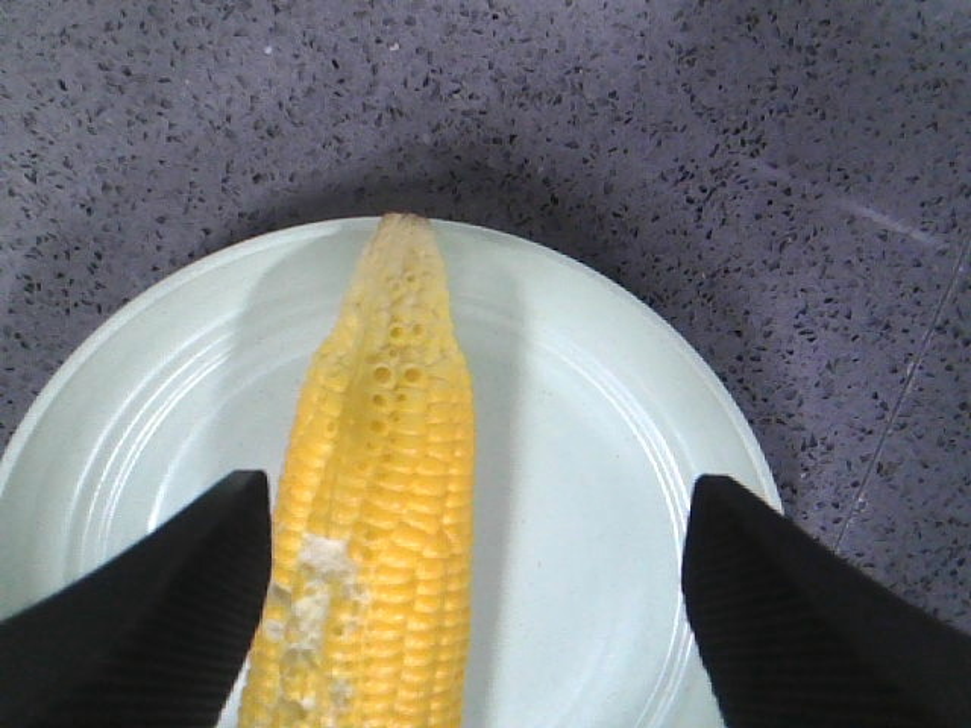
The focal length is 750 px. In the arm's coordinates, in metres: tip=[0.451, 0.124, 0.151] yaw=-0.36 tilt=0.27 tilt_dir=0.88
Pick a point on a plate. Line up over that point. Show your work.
Plate: pixel (607, 457)
Spot straight below the gripper: (471, 472)
Gap right in the image ≈ 0.037 m
Gap up in the image ≈ -0.007 m
Image right, in the arm's axes = (cos(yaw), sin(yaw)) = (cos(-0.36), sin(-0.36)) = (0.936, -0.352)
Image up, in the arm's axes = (-sin(yaw), cos(yaw)) = (0.352, 0.936)
Move = gap right × image right + gap up × image up = 0.037 × (0.936, -0.352) + (-0.007) × (0.352, 0.936) = (0.032, -0.020) m
Goal = tip + move = (0.451, 0.124) + (0.032, -0.020) = (0.483, 0.104) m
Length of the move = √(0.032² + (-0.020)²) = 0.038 m
Lined up before the move (within 0.02 m)? 0.038 ≥ 0.02, so no
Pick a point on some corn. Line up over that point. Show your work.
Corn: pixel (387, 457)
Spot straight below the gripper: (471, 472)
Gap right in the image ≈ -0.016 m
Gap up in the image ≈ 0.003 m
Image right, in the arm's axes = (cos(yaw), sin(yaw)) = (cos(-0.36), sin(-0.36)) = (0.936, -0.352)
Image up, in the arm's axes = (-sin(yaw), cos(yaw)) = (0.352, 0.936)
Move = gap right × image right + gap up × image up = -0.016 × (0.936, -0.352) + 0.003 × (0.352, 0.936) = (-0.014, 0.008) m
Goal = tip + move = (0.451, 0.124) + (-0.014, 0.008) = (0.437, 0.132) m
Length of the move = √((-0.014)² + 0.008²) = 0.016 m
Lined up before the move (within 0.02 m)? 0.016 < 0.02, so yes
